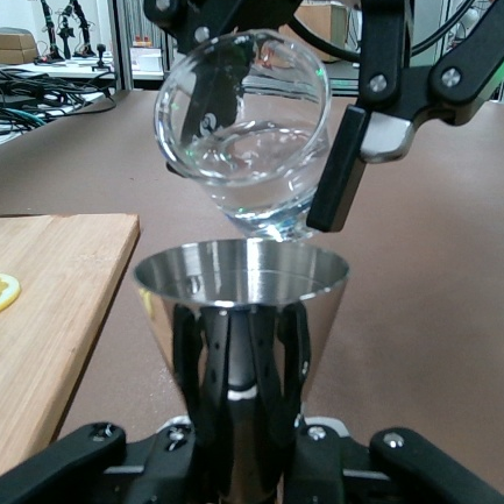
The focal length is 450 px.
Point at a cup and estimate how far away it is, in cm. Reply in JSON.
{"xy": [243, 107], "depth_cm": 17.7}
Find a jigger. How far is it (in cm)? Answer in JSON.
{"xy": [240, 311], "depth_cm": 8.9}
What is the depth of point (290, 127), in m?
0.175
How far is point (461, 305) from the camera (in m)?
0.332
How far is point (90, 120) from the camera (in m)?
0.914
